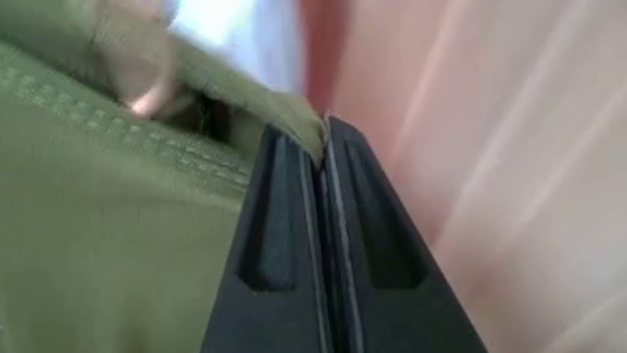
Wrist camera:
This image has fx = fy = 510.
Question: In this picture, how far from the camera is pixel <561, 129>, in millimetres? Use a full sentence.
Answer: Measured from the camera, pixel <561, 129> is 619 millimetres away.

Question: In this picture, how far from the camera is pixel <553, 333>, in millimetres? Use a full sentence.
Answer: Measured from the camera, pixel <553, 333> is 829 millimetres away.

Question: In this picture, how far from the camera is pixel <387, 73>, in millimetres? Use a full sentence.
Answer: Measured from the camera, pixel <387, 73> is 636 millimetres away.

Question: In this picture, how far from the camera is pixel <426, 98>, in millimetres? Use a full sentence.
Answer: Measured from the camera, pixel <426, 98> is 647 millimetres away.

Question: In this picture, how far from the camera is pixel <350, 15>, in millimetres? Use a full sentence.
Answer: Measured from the camera, pixel <350, 15> is 593 millimetres away.

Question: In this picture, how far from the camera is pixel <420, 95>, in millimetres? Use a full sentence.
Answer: Measured from the camera, pixel <420, 95> is 646 millimetres away.

